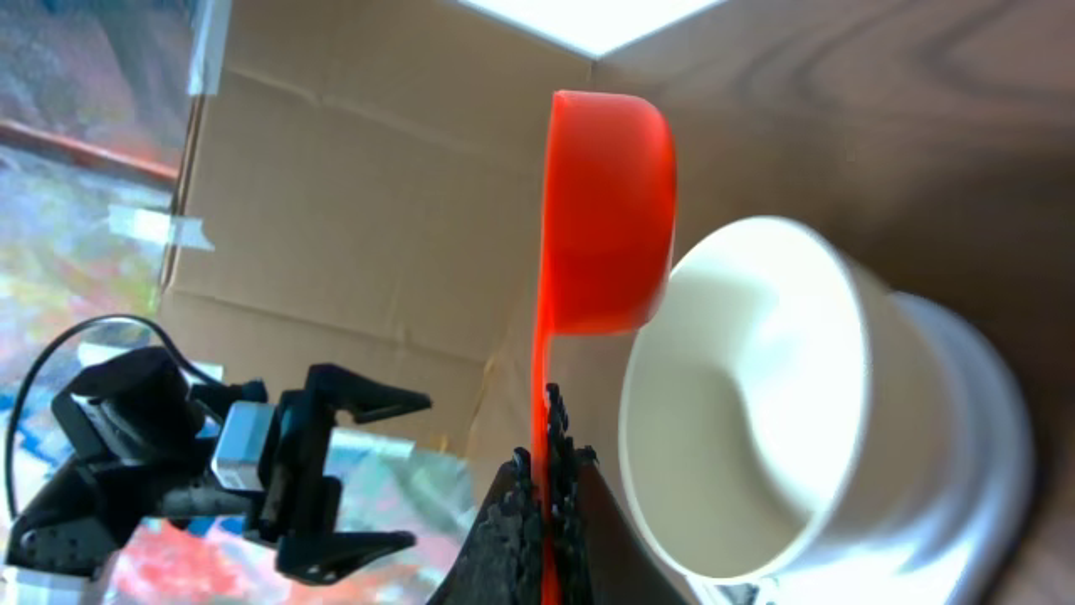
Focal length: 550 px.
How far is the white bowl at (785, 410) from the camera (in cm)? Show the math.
Real size ≈ 16.3 cm
Edges: (620, 428), (933, 358)
Size in pixels = √((933 − 620)² + (428 − 358)²) = 321 px
Distance = focal length × real size ÷ size in pixels = 550 × 16.3 ÷ 321 = 27.9 cm
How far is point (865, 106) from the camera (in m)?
0.347
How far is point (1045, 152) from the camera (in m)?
0.242
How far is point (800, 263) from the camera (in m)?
0.252
